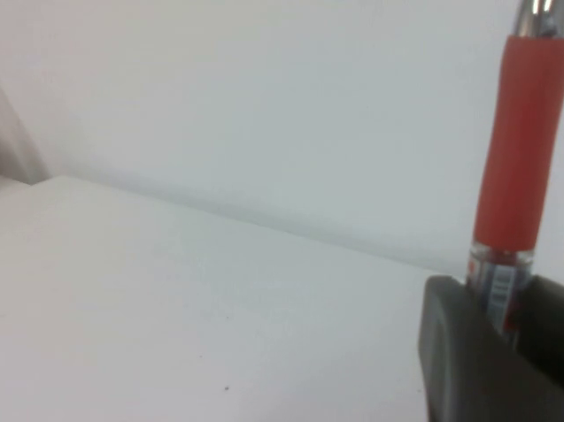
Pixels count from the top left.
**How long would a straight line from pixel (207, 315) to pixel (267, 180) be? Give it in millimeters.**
194

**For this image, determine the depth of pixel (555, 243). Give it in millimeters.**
446

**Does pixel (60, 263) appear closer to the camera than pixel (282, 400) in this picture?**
No

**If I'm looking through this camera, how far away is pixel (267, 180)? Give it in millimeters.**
618

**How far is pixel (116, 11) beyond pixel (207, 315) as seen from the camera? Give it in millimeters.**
131

